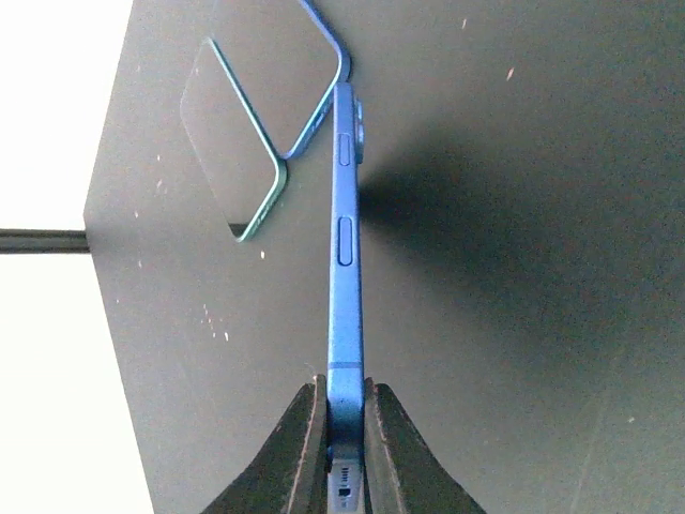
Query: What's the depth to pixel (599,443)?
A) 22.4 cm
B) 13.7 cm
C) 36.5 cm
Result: B
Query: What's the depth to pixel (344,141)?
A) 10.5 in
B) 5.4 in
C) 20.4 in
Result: B
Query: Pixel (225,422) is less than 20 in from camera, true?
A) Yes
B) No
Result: A
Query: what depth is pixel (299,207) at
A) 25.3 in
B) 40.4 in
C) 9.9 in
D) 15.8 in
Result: C
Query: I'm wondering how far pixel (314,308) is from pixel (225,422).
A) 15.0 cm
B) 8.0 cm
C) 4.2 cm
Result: A
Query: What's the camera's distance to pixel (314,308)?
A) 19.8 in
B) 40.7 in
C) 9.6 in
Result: C
